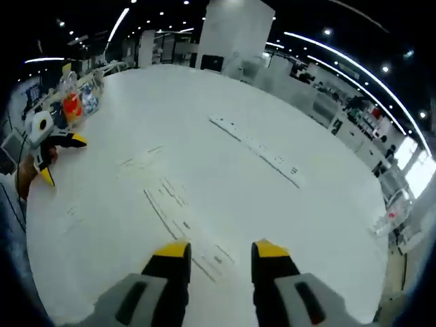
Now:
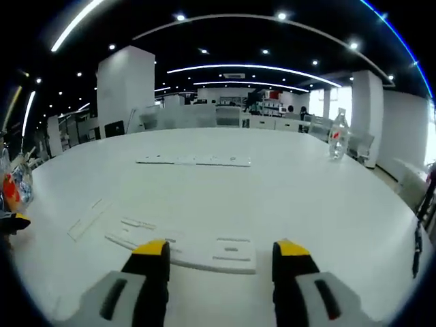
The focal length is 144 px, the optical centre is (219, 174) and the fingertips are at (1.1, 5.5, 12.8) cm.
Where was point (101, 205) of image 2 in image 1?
[157, 153]
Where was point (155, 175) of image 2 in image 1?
[217, 146]
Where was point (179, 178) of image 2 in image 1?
[235, 162]
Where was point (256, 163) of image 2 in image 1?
[310, 188]
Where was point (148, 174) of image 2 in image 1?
[211, 141]
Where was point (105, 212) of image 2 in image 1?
[155, 163]
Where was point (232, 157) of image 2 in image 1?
[295, 167]
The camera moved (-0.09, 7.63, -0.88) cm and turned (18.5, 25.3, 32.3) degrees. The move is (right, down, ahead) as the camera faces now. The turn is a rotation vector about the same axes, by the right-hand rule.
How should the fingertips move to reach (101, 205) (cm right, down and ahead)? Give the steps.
Same point in image 1: (157, 153)
Lens distortion: too large to triangulate
Depth by eye ~ 17.9 cm
Right of the camera ~ -19.9 cm
Down from the camera ~ 5.2 cm
From the fingertips = (right, down, depth) - fingertips = (-19.9, 5.2, 17.9) - (1.1, 5.5, 12.8) = (-21.0, -0.3, 5.1) cm
Would the fingertips close on that exact spot? no
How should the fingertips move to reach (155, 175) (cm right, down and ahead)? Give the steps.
Same point in image 1: (217, 146)
Lens distortion: small
Without the rotation = (217, 146) rotated by (-18.5, -25.3, -32.3) degrees = (148, 216)
Parallax in y = 216 - 175 = 41 px
Pixels from centre = 216 - 174 = 42 px
Depth = (focal length * move down - pixels from centre * move ahead) / parallax = (144 * 7.63 - 42 * (-0.88)) / 41 = (1098.72 - (-36.96)) / 41 = 1135.68 / 41 = 27.7 cm
Right of the camera ~ -13.2 cm
Down from the camera ~ 0.1 cm
From the fingertips = (right, down, depth) - fingertips = (-13.2, 0.1, 27.7) - (1.1, 5.5, 12.8) = (-14.3, -5.4, 14.9) cm
Would the fingertips close on that exact spot? no
